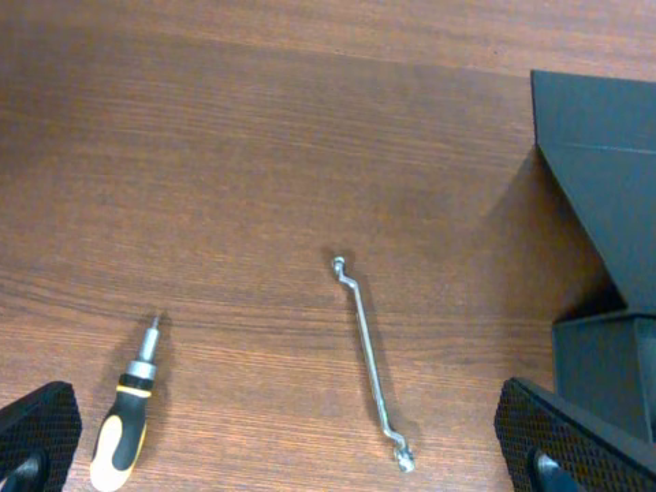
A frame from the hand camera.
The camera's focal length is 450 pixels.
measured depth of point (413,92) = 42.3cm
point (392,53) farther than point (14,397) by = 12.5cm
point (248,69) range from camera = 40.8cm
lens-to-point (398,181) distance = 39.5cm
